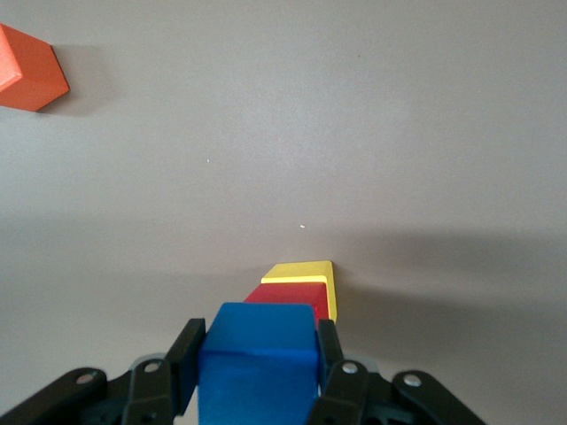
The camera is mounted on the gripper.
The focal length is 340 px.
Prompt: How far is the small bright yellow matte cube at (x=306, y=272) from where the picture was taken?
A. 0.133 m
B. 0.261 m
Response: B

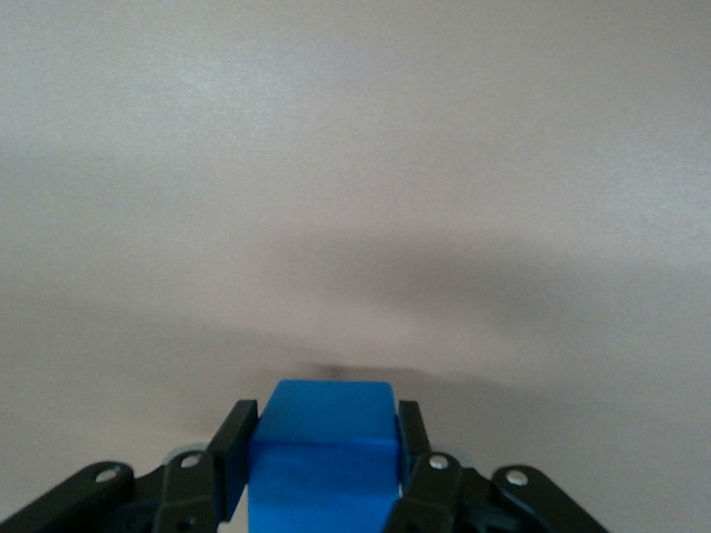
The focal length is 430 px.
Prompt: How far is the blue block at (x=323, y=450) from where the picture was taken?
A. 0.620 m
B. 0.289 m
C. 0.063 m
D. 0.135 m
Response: D

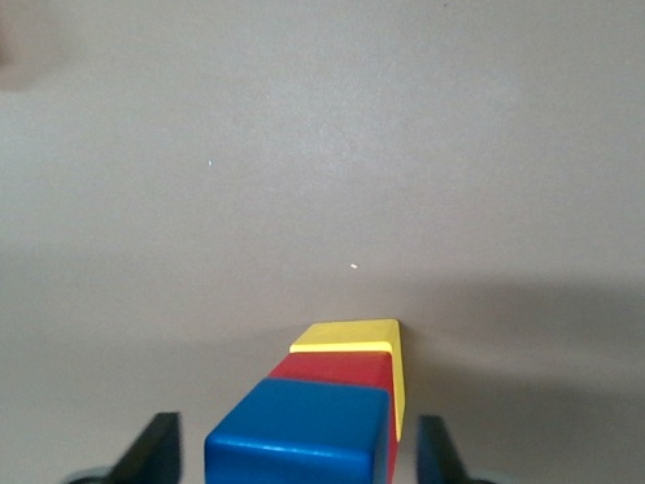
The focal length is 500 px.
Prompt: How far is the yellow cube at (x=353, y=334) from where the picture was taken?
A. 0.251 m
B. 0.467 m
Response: A

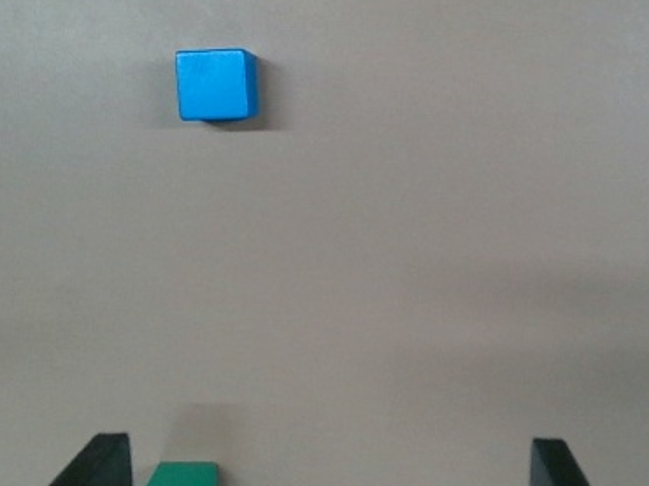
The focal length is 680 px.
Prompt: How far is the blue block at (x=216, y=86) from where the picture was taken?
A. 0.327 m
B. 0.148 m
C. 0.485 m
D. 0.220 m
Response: C

